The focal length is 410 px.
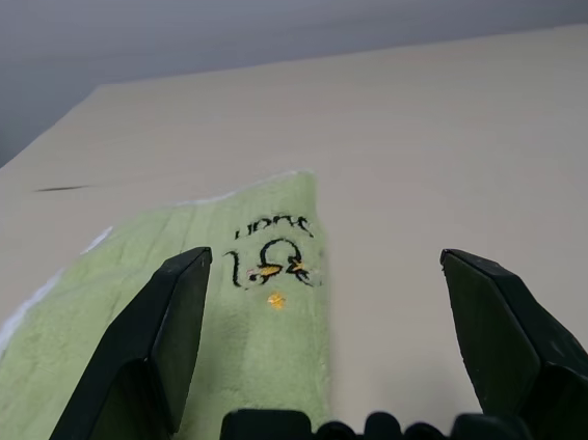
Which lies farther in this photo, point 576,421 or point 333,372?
point 333,372

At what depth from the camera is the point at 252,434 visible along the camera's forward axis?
2.43 inches

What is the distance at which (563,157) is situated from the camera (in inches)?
13.40

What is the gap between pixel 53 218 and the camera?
0.305m

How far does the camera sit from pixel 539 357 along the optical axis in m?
0.077

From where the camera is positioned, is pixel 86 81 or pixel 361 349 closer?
pixel 361 349

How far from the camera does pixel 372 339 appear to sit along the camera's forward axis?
0.599 feet

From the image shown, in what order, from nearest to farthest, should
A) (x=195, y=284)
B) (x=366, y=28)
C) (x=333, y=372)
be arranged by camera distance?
1. (x=195, y=284)
2. (x=333, y=372)
3. (x=366, y=28)

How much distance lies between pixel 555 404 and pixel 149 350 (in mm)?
76

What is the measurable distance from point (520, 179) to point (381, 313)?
0.189 m

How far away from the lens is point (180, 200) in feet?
1.037

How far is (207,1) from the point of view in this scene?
2.699ft

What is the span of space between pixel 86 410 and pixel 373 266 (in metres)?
0.182

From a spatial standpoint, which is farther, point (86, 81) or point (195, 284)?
point (86, 81)

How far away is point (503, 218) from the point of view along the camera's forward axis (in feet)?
0.860

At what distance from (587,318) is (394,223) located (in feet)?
0.374

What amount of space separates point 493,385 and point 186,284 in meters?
0.074

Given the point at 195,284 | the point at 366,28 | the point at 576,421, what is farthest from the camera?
the point at 366,28

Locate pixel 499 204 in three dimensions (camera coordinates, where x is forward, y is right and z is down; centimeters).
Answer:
(27.8, 13.9, -1.0)

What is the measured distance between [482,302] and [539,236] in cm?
17.6

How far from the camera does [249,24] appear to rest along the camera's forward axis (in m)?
0.840

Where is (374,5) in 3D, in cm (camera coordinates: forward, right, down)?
(82.3, 16.2, -43.2)

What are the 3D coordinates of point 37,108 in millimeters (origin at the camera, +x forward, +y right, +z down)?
(913, -582, -254)
